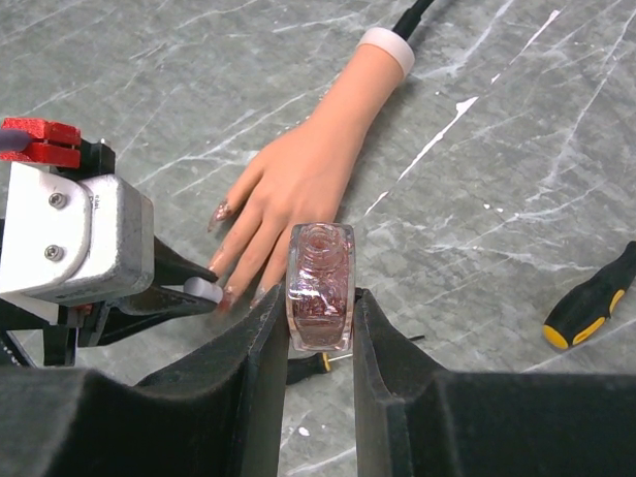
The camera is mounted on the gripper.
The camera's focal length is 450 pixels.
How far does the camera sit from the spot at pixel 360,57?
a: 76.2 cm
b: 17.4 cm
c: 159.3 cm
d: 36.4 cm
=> d
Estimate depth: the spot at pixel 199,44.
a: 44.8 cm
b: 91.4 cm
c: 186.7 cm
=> a
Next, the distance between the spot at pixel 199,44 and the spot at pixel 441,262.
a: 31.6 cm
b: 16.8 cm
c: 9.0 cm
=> a
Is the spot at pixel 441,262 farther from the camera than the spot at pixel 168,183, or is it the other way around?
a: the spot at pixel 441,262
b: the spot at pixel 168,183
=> b
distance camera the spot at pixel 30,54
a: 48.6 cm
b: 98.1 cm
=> a
